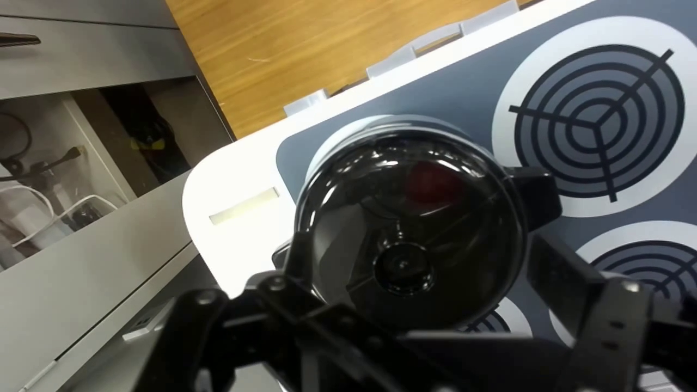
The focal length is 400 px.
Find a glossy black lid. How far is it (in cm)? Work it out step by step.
Location: (410, 215)
Opposite edges: (307, 182), (518, 269)
Apparent span = sqrt((518 - 307)**2 + (269 - 182)**2) = 228 px
Physical span ~ 12.1 cm
Depth = focal length * physical span / apparent span = 400 * 12.1 / 228 = 21.2 cm
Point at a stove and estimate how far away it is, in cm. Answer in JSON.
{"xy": [572, 98], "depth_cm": 23.5}
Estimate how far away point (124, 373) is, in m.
0.711
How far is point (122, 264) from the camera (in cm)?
57.7
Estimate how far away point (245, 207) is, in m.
0.295
